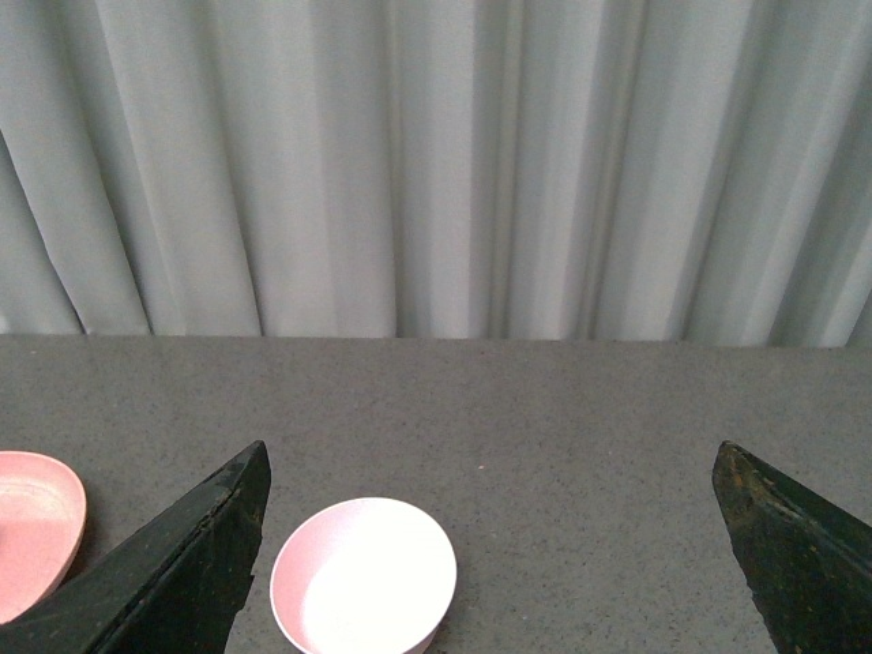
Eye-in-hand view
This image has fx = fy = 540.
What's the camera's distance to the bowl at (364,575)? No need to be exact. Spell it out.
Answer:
sixteen inches
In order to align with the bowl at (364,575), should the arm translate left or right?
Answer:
left
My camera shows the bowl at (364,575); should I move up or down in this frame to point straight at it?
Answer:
down
